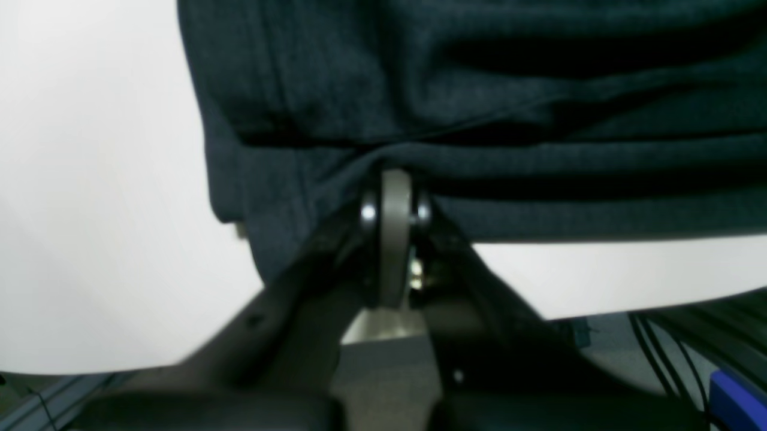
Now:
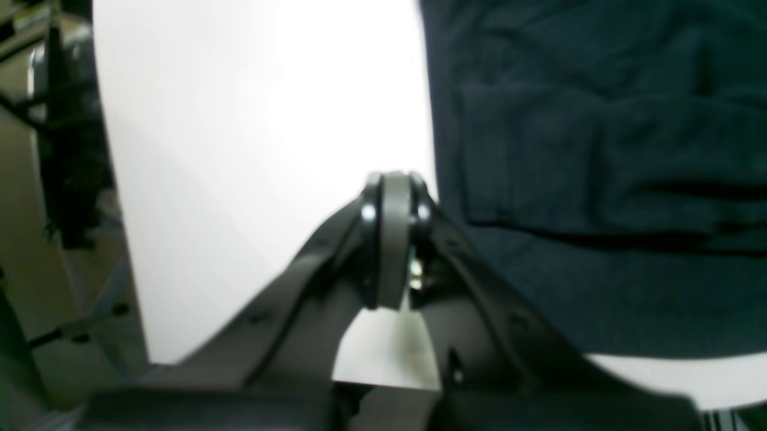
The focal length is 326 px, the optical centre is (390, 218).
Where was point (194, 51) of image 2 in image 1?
out of view
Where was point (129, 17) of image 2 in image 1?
out of view
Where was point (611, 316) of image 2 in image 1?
[486, 168]
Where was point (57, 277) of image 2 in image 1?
out of view
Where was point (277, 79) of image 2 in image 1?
out of view
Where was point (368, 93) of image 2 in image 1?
out of view
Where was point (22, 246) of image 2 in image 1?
out of view
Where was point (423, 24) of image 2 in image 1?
out of view
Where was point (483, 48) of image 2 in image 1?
out of view
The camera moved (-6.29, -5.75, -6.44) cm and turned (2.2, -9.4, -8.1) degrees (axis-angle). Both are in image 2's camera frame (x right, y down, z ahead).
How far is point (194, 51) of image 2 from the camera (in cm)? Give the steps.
Match in image 1: out of view, so can't triangulate
Depth ≈ 21.6 cm
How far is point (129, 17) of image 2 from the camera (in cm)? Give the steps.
Match in image 1: out of view, so can't triangulate
Depth ≈ 22.8 cm
